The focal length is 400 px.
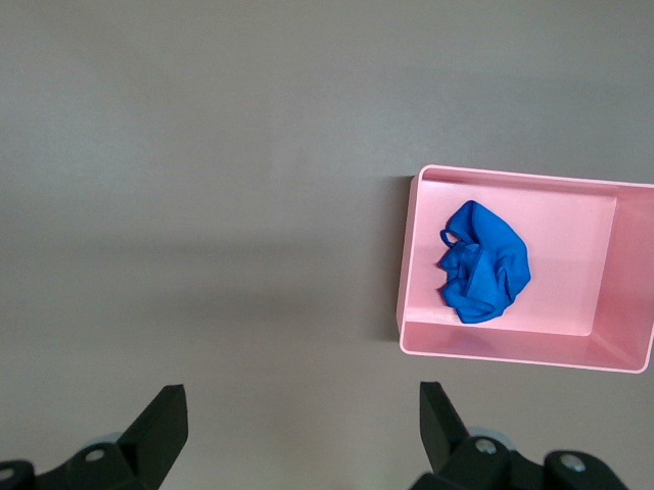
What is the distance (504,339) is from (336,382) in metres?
0.264

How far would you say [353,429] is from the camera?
0.644m

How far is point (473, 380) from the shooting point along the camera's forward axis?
0.626 metres

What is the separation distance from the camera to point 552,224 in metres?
0.581

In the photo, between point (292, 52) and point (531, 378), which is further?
point (531, 378)

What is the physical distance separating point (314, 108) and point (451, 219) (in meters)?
0.257

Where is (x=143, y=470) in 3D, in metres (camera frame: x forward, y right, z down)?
(0.116, -0.055, 0.066)

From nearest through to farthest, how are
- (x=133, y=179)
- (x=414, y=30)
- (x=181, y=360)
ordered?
(x=414, y=30), (x=133, y=179), (x=181, y=360)

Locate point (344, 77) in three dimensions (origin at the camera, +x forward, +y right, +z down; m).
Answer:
(0.558, 0.022, -0.240)

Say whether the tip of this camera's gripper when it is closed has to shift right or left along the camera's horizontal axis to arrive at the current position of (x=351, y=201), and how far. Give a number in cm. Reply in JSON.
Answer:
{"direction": "right", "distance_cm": 4.3}

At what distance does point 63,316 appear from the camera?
2.051 feet

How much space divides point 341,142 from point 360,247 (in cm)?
15.7

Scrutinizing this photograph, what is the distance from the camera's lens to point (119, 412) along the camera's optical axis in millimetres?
650

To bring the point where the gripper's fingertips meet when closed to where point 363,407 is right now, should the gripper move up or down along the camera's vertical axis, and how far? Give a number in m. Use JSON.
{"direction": "down", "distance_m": 0.201}

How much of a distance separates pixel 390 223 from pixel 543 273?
24.3cm

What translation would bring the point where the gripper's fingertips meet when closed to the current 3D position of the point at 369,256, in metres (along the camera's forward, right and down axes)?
(0.434, 0.071, -0.044)

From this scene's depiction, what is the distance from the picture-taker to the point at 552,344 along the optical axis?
1.875 ft

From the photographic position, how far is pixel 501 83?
55.4 centimetres

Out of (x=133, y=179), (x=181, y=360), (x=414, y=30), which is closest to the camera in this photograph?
(x=414, y=30)

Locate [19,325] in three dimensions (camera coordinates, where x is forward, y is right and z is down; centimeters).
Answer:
(62.9, -49.7, 12.6)

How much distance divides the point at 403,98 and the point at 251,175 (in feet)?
0.800

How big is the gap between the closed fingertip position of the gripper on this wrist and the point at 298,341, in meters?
0.468

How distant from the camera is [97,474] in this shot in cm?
9.7

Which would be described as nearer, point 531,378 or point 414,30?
point 414,30

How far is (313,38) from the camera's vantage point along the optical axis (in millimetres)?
551

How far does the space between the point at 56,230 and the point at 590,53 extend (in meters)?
0.822
